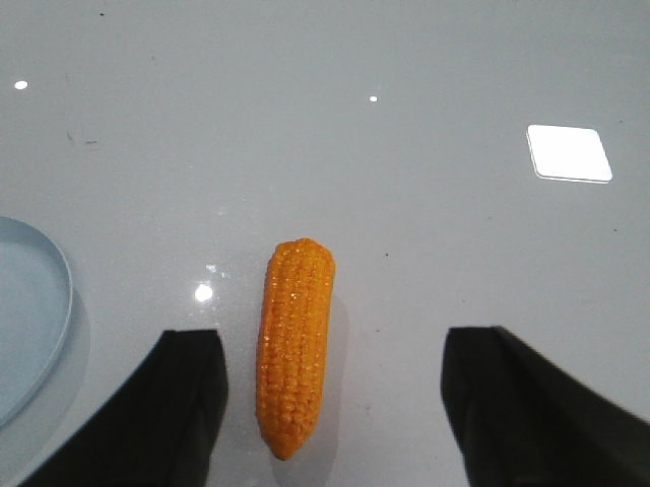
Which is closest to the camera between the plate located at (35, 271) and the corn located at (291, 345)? The closer one is the corn.
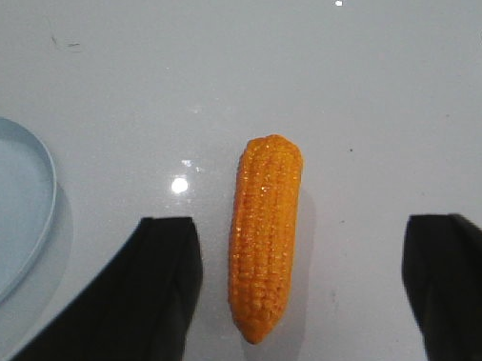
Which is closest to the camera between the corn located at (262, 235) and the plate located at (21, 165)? The closer one is the corn.
